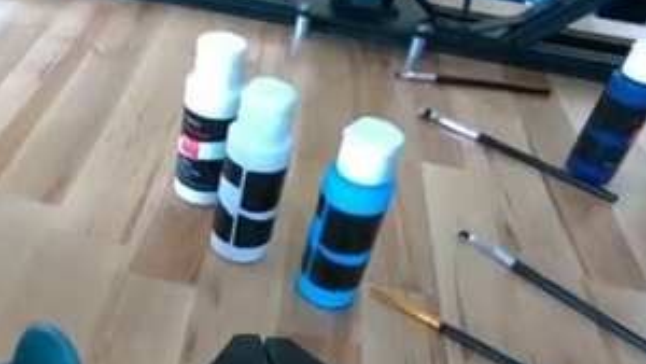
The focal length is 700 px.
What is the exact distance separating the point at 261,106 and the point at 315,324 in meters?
0.11

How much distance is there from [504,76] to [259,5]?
233 millimetres

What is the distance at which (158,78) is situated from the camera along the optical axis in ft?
1.79

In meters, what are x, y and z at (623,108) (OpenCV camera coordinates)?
(0.198, -0.047, 0.516)

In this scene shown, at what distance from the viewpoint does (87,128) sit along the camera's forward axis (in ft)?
1.53

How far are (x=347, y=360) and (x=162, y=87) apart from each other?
0.931 ft

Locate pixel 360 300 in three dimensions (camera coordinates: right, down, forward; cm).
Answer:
(1.9, 6.5, 38.4)

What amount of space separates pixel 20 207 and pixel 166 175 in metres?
0.10

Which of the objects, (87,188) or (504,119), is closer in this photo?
(87,188)

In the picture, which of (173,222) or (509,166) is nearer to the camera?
(173,222)

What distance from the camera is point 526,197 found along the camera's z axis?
0.51 meters

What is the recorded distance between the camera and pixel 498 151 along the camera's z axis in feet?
1.83

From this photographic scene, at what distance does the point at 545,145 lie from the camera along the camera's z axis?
58.0cm

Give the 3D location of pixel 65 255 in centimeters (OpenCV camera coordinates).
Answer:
(-13.9, 3.9, 35.8)

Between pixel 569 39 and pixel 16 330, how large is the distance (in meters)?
0.60

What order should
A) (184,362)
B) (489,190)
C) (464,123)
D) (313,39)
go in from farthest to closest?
1. (313,39)
2. (464,123)
3. (489,190)
4. (184,362)

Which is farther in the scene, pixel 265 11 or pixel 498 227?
pixel 265 11

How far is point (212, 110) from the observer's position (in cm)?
38.6

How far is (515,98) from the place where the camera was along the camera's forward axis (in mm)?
643

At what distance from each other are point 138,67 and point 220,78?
20.1 cm

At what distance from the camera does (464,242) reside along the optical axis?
0.45 meters

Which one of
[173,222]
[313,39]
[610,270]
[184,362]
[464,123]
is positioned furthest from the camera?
[313,39]

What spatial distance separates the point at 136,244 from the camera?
0.38m
